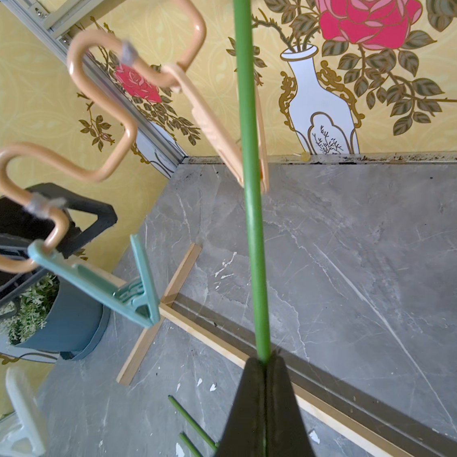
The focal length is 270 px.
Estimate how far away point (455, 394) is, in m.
0.294
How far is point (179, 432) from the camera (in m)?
0.413
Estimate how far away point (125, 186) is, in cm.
78.7
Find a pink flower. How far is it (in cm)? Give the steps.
Position in the image: (368, 9)
Edges: (319, 10), (421, 10)
Size in the image = 421 - 319 = 102 px
True size: about 12.9 cm
Depth = focal length * true size / size in the image = 270 * 12.9 / 102 = 34.1 cm
